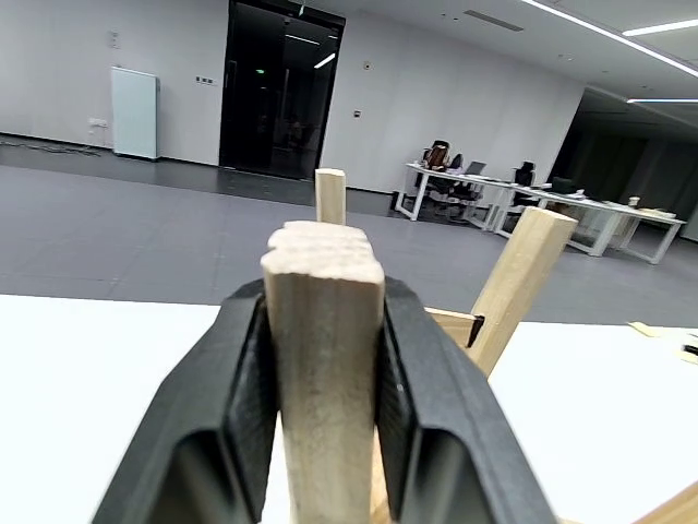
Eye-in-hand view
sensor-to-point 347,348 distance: 71 mm
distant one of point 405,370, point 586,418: point 586,418
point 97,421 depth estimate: 278 mm
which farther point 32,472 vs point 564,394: point 564,394
